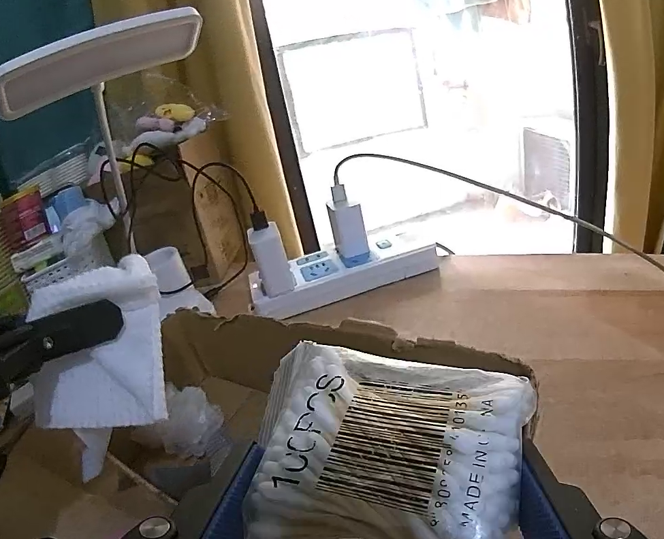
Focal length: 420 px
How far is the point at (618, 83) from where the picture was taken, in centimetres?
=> 64.2 centimetres.
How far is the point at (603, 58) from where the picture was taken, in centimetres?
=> 82.1 centimetres.
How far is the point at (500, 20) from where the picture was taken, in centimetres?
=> 126.4 centimetres.
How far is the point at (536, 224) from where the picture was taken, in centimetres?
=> 177.6 centimetres.
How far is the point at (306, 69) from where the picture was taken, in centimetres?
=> 179.5 centimetres.
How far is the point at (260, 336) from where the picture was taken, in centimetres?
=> 27.3 centimetres.
